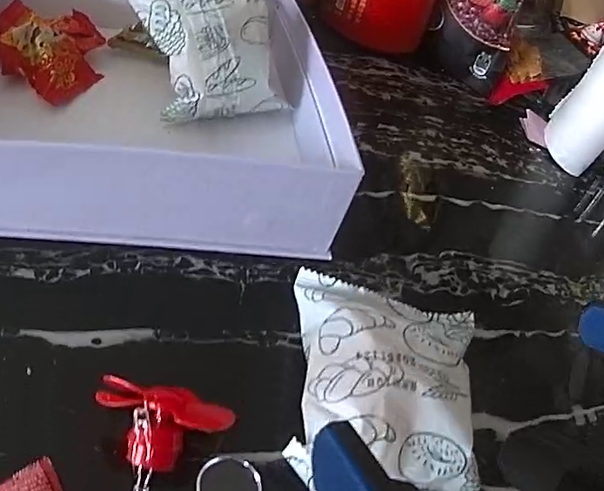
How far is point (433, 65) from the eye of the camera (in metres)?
0.49

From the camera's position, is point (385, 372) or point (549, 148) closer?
point (385, 372)

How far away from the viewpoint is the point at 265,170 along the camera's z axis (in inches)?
9.07

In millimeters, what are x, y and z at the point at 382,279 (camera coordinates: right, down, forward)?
(44, 17, 287)

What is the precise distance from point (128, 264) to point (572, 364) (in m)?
0.26

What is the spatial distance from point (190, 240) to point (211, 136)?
88mm

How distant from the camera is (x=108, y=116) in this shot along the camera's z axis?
30.6 centimetres

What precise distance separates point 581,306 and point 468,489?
0.626ft

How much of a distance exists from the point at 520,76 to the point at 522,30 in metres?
0.08

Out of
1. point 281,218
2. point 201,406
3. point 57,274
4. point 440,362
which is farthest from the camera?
point 281,218

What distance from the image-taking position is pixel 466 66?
474mm

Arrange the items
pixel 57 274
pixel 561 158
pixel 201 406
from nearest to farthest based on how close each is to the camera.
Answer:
pixel 201 406
pixel 57 274
pixel 561 158

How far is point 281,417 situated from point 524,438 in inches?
4.60

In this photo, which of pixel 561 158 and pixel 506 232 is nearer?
pixel 506 232

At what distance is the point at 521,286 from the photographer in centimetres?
32.0

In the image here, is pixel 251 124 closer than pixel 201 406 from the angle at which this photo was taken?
No

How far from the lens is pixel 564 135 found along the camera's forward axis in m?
0.43

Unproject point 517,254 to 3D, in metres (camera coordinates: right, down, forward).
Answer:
(0.146, 0.004, 0.338)

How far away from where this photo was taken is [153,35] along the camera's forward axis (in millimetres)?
286

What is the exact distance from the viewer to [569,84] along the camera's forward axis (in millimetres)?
446

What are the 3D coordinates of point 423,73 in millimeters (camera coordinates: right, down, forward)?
(119, -154, 468)

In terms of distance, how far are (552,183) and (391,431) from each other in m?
0.31

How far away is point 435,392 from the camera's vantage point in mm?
197
